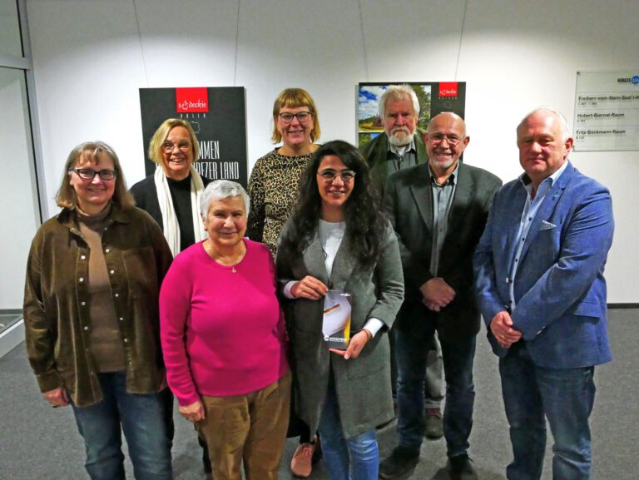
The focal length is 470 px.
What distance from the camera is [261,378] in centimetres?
161

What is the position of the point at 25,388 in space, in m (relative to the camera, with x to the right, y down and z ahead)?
(-1.99, 1.00, 3.21)

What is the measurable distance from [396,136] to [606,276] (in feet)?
10.4

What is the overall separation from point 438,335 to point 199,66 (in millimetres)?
3131

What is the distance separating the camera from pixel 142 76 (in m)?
4.05

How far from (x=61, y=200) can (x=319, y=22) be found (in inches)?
121

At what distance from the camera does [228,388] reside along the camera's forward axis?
158 centimetres

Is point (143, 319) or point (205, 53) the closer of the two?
point (143, 319)

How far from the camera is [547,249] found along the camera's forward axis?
161cm

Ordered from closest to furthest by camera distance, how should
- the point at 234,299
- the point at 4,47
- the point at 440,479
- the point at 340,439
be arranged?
the point at 234,299, the point at 340,439, the point at 440,479, the point at 4,47

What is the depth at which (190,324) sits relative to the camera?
1.54 metres

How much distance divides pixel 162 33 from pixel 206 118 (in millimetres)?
770

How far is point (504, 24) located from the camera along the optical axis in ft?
13.3

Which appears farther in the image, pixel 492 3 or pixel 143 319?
pixel 492 3

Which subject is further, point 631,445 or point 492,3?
point 492,3

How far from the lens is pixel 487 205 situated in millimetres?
2016

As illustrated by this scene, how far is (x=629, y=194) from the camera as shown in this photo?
4.36m

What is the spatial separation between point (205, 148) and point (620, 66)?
3.70m

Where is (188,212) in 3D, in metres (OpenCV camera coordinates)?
(-0.61, -0.13, 2.21)

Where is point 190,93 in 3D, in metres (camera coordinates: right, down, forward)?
(-1.11, -1.26, 4.06)

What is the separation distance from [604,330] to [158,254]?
62.2 inches

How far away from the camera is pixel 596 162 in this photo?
4301 mm

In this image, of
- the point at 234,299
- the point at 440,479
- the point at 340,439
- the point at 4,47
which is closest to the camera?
the point at 234,299
